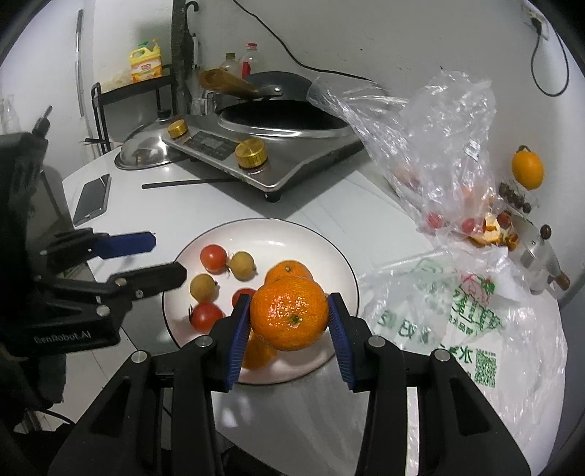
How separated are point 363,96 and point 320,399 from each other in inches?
20.59

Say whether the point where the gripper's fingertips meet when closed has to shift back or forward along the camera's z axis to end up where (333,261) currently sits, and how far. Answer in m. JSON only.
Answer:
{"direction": "forward", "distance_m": 0.094}

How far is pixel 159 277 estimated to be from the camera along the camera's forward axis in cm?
12.3

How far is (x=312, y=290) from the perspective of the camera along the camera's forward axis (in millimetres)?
108

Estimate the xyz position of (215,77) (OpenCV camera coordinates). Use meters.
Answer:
(-0.084, -0.184, 0.197)

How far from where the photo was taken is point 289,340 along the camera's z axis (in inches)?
3.77

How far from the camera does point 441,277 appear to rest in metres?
0.210

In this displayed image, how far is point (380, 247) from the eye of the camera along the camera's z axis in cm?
28.3

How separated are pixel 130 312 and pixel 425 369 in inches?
9.90

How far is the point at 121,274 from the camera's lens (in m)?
0.102

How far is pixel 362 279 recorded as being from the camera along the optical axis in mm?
224

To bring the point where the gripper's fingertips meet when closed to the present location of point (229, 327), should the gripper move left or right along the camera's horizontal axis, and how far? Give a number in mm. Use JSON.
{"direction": "left", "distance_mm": 27}

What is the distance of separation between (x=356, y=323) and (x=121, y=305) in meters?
0.117

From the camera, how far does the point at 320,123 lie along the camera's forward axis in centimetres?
36.2

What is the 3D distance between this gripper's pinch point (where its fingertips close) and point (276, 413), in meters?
0.100

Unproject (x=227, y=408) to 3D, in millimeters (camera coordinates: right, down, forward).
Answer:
(-49, 133, 137)

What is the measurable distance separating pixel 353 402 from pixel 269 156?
0.943ft

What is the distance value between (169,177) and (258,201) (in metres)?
0.203

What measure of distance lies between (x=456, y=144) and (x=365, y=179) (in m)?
0.199

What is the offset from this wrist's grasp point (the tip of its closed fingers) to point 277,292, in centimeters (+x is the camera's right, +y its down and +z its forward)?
(-0.7, -1.2, -2.4)

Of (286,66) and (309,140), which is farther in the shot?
(286,66)

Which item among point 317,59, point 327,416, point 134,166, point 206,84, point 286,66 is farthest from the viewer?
point 286,66

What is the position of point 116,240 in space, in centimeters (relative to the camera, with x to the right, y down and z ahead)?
(-14.3, 0.1, 14.6)

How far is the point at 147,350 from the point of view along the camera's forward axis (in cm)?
16.1

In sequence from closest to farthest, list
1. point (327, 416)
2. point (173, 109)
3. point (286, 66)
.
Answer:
point (327, 416) < point (286, 66) < point (173, 109)

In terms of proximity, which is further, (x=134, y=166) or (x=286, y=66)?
(x=286, y=66)
